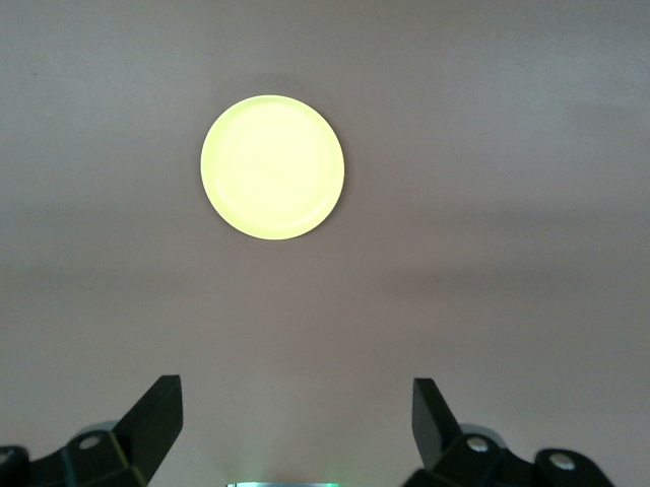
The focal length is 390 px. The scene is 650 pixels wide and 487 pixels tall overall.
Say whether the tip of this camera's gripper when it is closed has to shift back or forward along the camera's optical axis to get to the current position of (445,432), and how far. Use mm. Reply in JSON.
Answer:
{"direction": "back", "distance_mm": 50}

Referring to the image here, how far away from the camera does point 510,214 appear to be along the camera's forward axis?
0.540m

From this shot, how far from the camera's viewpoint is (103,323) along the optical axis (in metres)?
0.582

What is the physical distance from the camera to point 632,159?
52.0 cm

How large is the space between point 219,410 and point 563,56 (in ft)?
2.292

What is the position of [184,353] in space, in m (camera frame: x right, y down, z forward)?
(-0.219, 0.166, 0.598)

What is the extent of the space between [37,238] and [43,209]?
45 millimetres

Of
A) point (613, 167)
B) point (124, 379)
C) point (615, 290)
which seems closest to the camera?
point (613, 167)

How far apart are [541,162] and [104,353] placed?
690 mm

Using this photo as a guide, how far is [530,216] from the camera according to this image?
54.1cm

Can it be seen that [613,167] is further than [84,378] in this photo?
No

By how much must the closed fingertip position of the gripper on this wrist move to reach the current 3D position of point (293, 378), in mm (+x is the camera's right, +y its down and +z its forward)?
(-43, 149, 447)

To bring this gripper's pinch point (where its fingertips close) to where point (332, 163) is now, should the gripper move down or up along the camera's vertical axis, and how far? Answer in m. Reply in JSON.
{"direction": "up", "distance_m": 0.166}

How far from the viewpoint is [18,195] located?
0.529m

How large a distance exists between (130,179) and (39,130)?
0.127 meters

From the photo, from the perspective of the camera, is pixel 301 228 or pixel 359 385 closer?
pixel 301 228

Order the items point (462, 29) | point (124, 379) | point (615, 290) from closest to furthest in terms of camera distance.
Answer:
1. point (462, 29)
2. point (615, 290)
3. point (124, 379)

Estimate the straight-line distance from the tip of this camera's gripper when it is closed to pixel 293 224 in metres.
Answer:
0.385

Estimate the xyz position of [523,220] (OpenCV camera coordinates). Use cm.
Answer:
(27.2, -3.4, 54.3)

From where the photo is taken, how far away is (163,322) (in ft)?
1.911

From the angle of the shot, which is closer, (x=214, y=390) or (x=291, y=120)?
(x=291, y=120)

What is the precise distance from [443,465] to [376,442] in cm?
61.4

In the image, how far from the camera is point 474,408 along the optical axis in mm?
627

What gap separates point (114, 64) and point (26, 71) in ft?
0.360

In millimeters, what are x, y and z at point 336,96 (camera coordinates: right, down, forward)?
(12, -188, 497)

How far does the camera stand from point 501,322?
23.03 inches

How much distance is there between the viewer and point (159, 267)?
1.833ft
